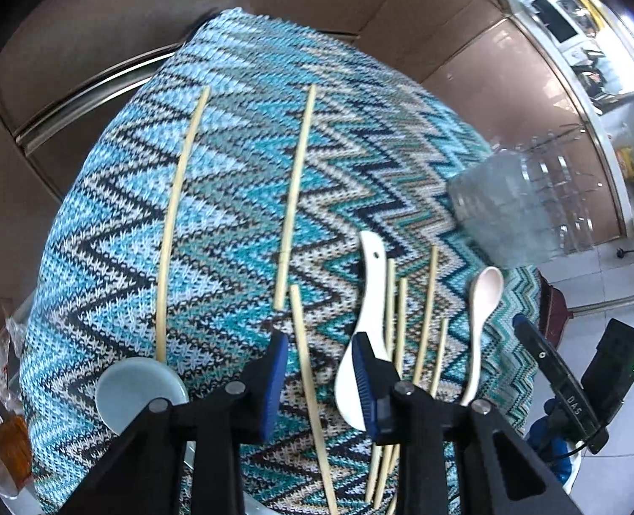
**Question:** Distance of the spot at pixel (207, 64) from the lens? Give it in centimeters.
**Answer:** approximately 16.1 centimeters

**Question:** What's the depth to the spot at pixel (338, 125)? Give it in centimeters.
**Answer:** approximately 19.9 centimeters

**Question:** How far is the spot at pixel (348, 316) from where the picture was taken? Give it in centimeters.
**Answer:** approximately 16.3 centimeters

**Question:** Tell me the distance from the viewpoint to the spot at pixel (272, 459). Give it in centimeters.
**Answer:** approximately 12.0 centimeters

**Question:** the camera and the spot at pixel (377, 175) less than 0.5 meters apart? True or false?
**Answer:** true

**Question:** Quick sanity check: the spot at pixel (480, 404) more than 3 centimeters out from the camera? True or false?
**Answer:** true

